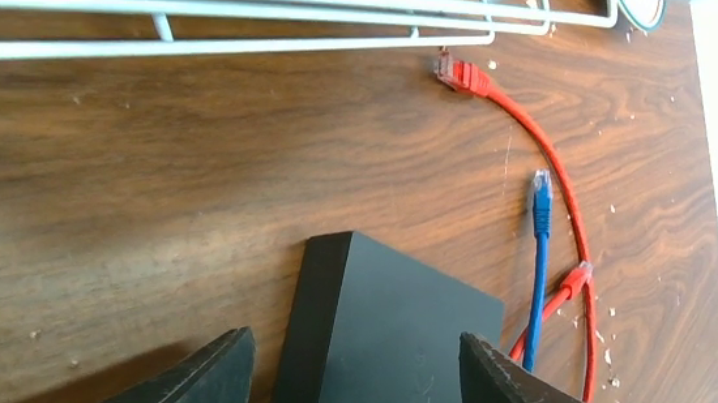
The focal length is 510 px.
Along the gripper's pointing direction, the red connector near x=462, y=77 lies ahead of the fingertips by 6.4 inches.
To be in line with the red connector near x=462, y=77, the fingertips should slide 2.0 inches to the right.
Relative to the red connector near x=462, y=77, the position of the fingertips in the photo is lower.
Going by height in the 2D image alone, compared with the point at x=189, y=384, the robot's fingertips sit higher.
